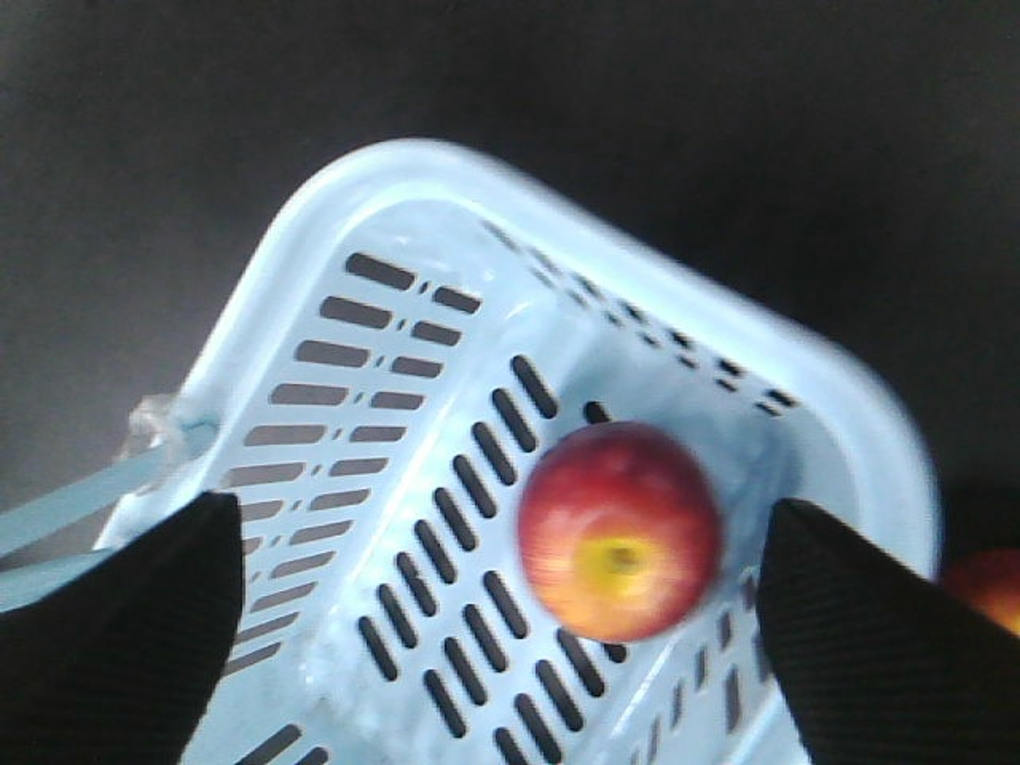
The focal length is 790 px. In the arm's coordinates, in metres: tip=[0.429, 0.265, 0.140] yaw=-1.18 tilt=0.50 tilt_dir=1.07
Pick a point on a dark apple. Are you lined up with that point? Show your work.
Dark apple: at (617, 521)
Spot straight below the gripper: (659, 451)
Gap right in the picture: about -0.013 m
Gap up in the picture: about -0.025 m
Picture right, in the arm's axes = (cos(yaw), sin(yaw)) = (cos(-1.18), sin(-1.18)) = (0.381, -0.925)
Picture up, in the arm's axes = (-sin(yaw), cos(yaw)) = (0.925, 0.381)
Move = gap right * picture right + gap up * picture up = -0.013 * (0.381, -0.925) + (-0.025) * (0.925, 0.381) = (-0.028, 0.002) m
Goal = tip + move = (0.429, 0.265) + (-0.028, 0.002) = (0.401, 0.267) m
Length of the move = sqrt((-0.028)^2 + 0.002^2) = 0.028 m
Lined up (within 0.02 m)? 0.028 >= 0.02, so no
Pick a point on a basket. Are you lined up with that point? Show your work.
Basket: at (431, 317)
Spot straight below the gripper: (659, 451)
Gap right in the picture: about -0.084 m
Gap up in the picture: about 0.046 m
Picture right, in the arm's axes = (cos(yaw), sin(yaw)) = (cos(-1.18), sin(-1.18)) = (0.381, -0.925)
Picture up, in the arm's axes = (-sin(yaw), cos(yaw)) = (0.925, 0.381)
Move = gap right * picture right + gap up * picture up = -0.084 * (0.381, -0.925) + 0.046 * (0.925, 0.381) = (0.011, 0.095) m
Goal = tip + move = (0.429, 0.265) + (0.011, 0.095) = (0.440, 0.360) m
Length of the move = sqrt(0.011^2 + 0.095^2) = 0.096 m
Lined up (within 0.02 m)? 0.096 >= 0.02, so no
